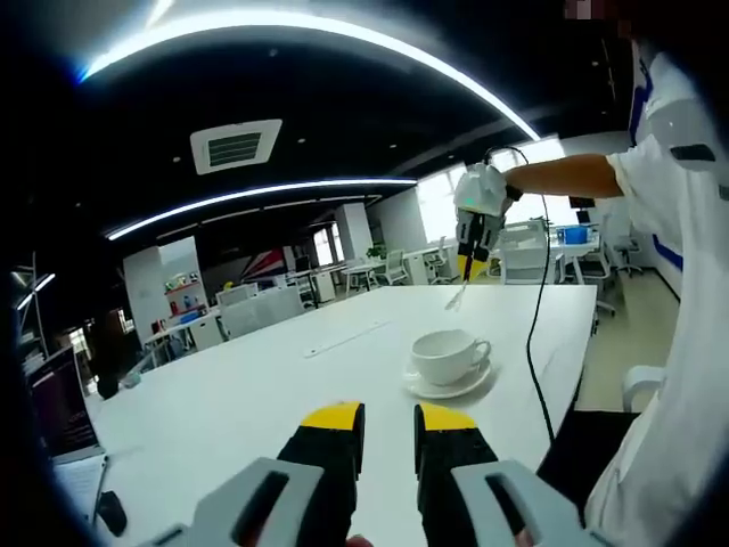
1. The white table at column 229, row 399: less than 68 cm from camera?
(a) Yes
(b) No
a
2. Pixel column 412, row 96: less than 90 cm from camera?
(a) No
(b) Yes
a
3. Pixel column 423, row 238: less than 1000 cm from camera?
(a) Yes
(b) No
a
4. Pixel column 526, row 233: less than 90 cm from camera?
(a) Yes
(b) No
b
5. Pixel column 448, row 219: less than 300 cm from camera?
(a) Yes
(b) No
b
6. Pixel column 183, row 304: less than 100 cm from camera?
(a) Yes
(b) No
b
